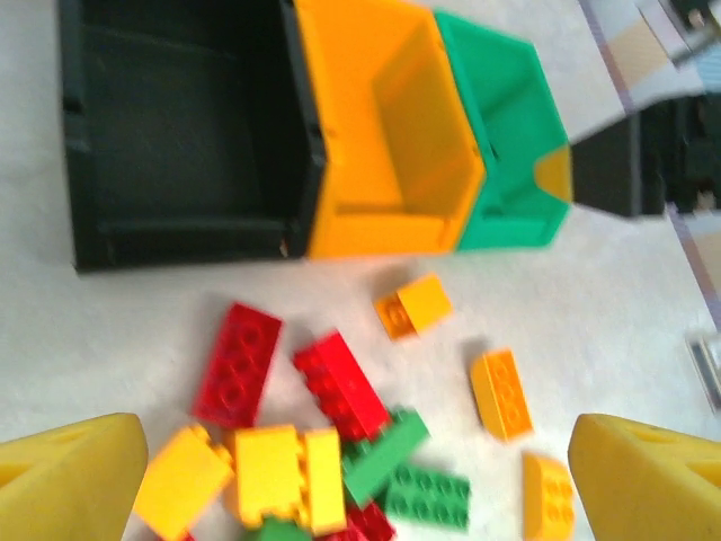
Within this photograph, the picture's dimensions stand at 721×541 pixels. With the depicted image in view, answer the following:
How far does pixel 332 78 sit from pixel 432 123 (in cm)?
9.4

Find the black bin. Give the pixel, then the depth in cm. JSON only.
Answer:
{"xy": [169, 124], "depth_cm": 28.1}

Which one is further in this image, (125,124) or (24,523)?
(125,124)

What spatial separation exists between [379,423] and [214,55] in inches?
10.76

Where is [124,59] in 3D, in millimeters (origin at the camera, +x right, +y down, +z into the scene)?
(-146, -136, 279)

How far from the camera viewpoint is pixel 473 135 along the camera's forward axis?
310 millimetres

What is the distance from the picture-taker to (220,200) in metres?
0.28

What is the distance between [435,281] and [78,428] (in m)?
0.26

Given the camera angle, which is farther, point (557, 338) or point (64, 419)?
point (557, 338)

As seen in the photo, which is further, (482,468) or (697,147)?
(482,468)

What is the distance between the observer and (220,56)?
0.32 metres

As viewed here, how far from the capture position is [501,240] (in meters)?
0.36

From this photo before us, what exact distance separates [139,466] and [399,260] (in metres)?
0.27

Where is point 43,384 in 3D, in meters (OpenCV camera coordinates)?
(-0.150, 0.054, 0.211)

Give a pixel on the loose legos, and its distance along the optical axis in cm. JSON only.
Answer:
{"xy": [327, 434], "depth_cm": 24.1}

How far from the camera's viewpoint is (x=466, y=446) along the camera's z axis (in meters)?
0.32

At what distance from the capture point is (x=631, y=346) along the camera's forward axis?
0.47 meters

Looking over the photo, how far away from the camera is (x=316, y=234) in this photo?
26.0 centimetres

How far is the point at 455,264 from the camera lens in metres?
0.37
